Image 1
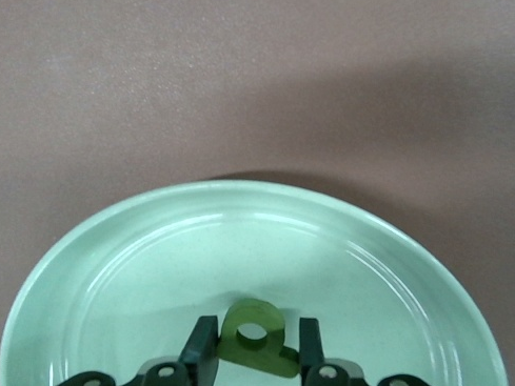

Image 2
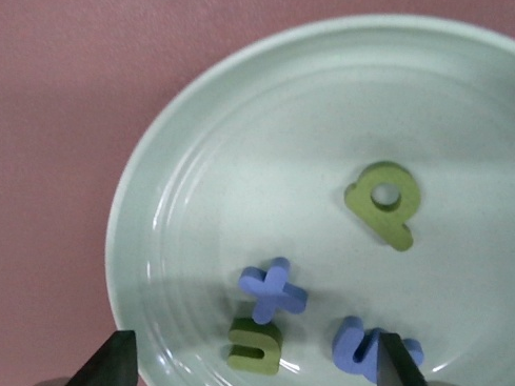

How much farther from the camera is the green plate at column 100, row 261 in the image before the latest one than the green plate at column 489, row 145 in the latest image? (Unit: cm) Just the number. 2.5
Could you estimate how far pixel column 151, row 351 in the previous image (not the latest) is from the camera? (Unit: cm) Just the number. 18.3
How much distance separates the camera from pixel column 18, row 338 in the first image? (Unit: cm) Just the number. 16.4
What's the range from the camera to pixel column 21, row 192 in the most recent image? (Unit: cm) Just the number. 19.1
